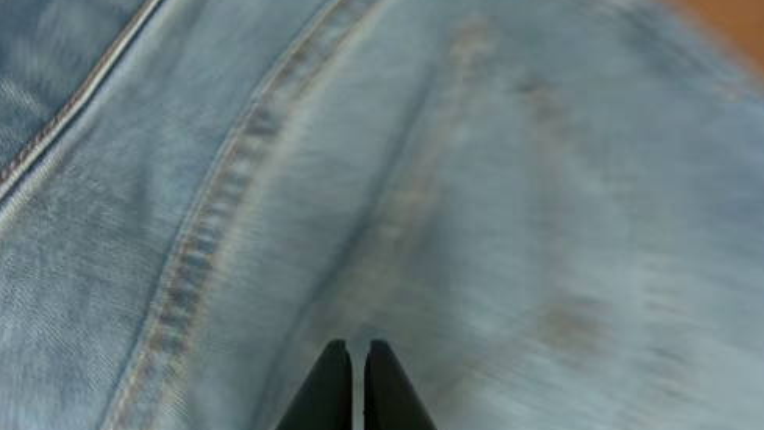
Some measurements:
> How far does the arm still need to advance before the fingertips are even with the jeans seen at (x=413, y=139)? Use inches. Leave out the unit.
3.6
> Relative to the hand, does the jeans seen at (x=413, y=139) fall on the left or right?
right
